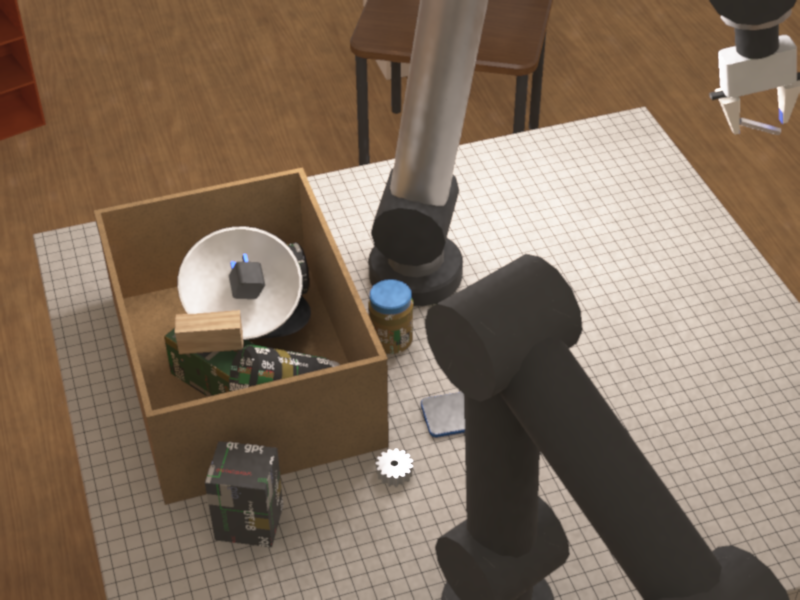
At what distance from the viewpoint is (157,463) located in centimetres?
165.2

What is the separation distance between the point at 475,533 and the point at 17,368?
183.1 cm

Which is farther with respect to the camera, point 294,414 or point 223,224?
point 223,224

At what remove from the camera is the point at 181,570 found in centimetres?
163.8

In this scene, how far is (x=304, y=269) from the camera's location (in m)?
1.882

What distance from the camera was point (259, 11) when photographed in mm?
4069

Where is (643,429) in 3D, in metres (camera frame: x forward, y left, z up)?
(1.796, -0.326, -0.173)

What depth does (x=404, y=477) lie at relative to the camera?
1.728m

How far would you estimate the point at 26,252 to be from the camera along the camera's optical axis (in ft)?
10.781

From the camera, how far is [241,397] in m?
1.621

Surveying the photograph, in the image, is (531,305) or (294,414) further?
(294,414)

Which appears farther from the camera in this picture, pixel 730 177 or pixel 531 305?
pixel 730 177

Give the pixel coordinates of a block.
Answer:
(209, 332)

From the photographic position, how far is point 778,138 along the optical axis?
3.599 metres

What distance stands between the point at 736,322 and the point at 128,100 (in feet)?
7.433

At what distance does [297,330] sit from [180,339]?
0.609ft

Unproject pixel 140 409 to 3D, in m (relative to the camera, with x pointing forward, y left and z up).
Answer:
(1.827, 0.353, -0.149)

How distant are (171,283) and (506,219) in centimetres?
52.9

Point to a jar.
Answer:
(392,315)
